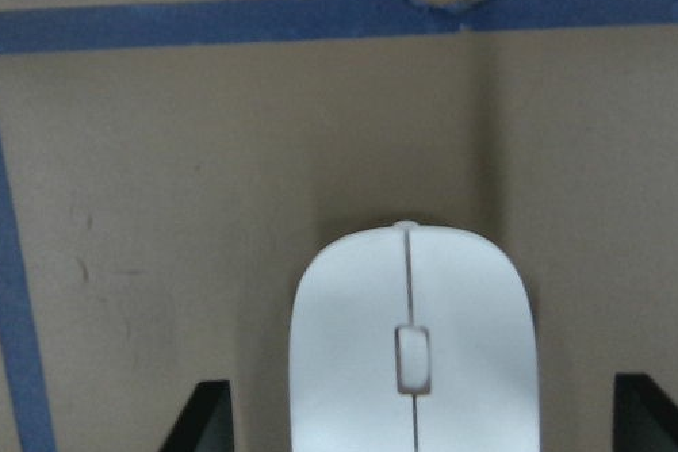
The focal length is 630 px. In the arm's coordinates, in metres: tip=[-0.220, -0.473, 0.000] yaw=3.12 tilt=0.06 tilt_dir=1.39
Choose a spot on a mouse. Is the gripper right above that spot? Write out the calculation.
Mouse: at (413, 356)
Where the gripper would land: (418, 390)
Offset right in the image ≈ -0.002 m
Offset up in the image ≈ 0.017 m
Image right, in the arm's axes = (cos(yaw), sin(yaw)) = (cos(3.12), sin(3.12)) = (-1.000, 0.022)
Image up, in the arm's axes = (-sin(yaw), cos(yaw)) = (-0.022, -1.000)
Move = offset right × image right + offset up × image up = -0.002 × (-1.000, 0.022) + 0.017 × (-0.022, -1.000) = (0.002, -0.017) m
Goal = tip + move = (-0.220, -0.473) + (0.002, -0.017) = (-0.218, -0.490) m
Distance to move = √(0.002² + (-0.017)²) = 0.017 m
Lined up (within 0.02 m)? 0.017 < 0.02, so yes
